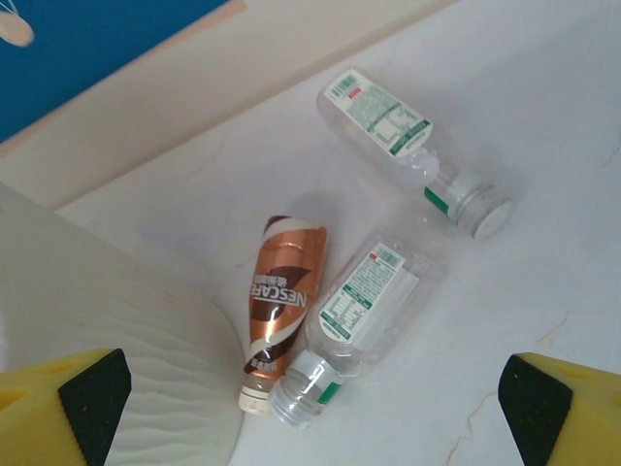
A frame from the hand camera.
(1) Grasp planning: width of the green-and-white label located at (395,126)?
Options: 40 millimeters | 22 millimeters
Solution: 40 millimeters
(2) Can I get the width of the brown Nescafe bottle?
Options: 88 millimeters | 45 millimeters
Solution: 45 millimeters
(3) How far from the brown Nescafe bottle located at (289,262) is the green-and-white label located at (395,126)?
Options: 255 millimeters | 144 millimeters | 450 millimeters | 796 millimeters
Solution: 144 millimeters
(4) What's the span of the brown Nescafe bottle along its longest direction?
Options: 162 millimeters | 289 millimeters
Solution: 162 millimeters
